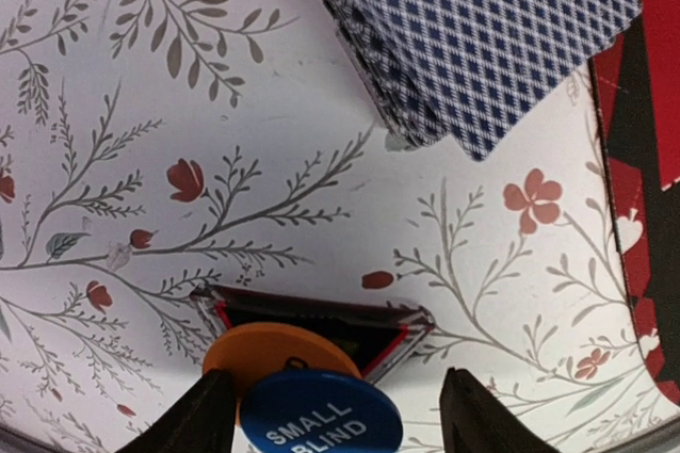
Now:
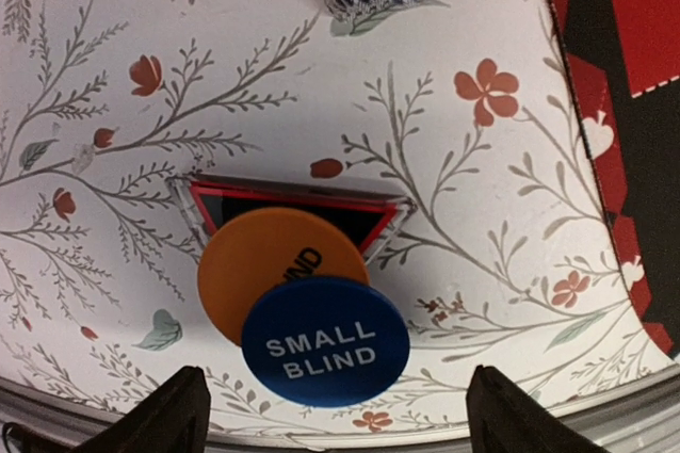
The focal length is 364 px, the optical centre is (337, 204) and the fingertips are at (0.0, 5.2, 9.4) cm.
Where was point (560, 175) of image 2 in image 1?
[591, 270]
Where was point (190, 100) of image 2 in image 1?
[236, 211]
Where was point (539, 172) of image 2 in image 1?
[573, 269]
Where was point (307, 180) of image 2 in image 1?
[357, 293]
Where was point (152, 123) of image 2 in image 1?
[196, 230]
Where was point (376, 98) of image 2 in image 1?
[429, 214]
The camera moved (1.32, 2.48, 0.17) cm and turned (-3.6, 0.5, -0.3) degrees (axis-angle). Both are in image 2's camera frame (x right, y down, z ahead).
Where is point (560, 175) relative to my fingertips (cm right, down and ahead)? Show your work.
Match in image 1: (591, 270)
Lens distortion: too large to triangulate
Estimated depth ≈ 9.8 cm
Right of the camera ≈ 6.9 cm
Down from the camera ≈ -0.9 cm
Offset = (right, down, depth) - fingertips = (6.9, -0.9, 9.8) - (0.0, 5.2, 9.4) = (6.9, -6.1, 0.4) cm
Between the fingers? no
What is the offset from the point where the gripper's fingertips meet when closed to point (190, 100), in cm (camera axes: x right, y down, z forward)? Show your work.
Match in image 1: (236, 211)
Lens distortion: too large to triangulate
Estimated depth ≈ 9.4 cm
Right of the camera ≈ -4.1 cm
Down from the camera ≈ -2.9 cm
Offset = (right, down, depth) - fingertips = (-4.1, -2.9, 9.4) - (0.0, 5.2, 9.4) = (-4.1, -8.1, 0.0) cm
Between the fingers? no
